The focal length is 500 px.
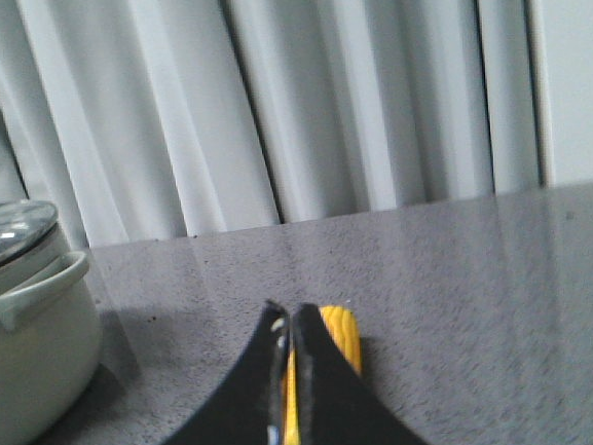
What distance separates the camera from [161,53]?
67.3 cm

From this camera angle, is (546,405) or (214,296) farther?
(214,296)

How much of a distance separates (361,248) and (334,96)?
9.17 inches

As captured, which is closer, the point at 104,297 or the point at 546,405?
the point at 546,405

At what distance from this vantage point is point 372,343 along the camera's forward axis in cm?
40.5

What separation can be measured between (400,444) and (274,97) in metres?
0.647

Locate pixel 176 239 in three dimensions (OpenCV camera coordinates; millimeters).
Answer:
(-184, 27, 769)

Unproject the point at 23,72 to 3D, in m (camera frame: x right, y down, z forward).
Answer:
(-0.409, -0.225, 0.746)

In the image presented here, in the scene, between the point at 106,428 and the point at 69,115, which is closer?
the point at 106,428

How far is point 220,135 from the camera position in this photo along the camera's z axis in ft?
2.308

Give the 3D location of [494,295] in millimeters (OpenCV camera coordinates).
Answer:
(168, 62, 435)

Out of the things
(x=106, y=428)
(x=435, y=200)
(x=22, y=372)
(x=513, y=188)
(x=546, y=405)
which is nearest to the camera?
(x=546, y=405)

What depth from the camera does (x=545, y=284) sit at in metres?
0.434

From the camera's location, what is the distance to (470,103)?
646 mm

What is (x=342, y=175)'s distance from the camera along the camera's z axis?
0.735 metres

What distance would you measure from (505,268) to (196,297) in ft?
1.043

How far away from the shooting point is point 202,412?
7.5cm

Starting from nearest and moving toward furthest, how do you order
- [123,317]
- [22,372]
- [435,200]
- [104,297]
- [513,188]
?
[22,372] < [123,317] < [104,297] < [513,188] < [435,200]

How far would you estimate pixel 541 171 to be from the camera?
2.186 ft

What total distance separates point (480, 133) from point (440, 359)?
15.17 inches

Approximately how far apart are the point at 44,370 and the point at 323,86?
1.623ft

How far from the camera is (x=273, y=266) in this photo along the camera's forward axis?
23.38 inches

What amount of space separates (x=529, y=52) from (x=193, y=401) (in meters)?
0.548
